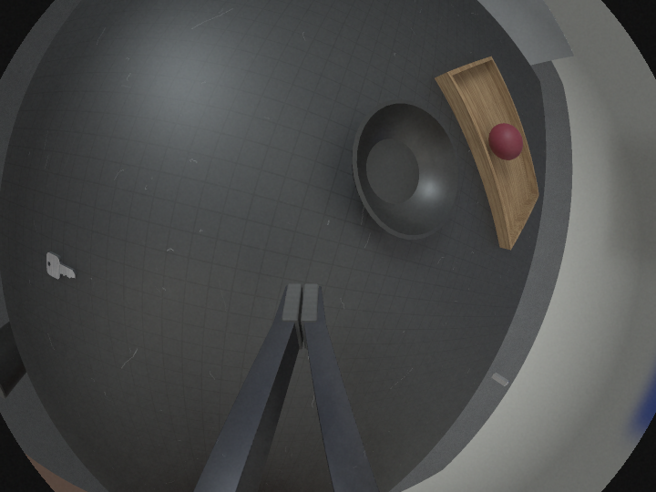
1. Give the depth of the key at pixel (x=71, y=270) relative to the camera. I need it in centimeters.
9.0
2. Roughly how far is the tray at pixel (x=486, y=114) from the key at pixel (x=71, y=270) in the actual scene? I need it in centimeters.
42.8
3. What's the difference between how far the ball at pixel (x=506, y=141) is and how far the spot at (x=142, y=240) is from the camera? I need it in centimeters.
5.5
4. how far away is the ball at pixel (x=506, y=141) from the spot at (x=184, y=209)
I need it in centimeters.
29.1
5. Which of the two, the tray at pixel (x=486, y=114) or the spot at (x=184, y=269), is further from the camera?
tray at pixel (x=486, y=114)
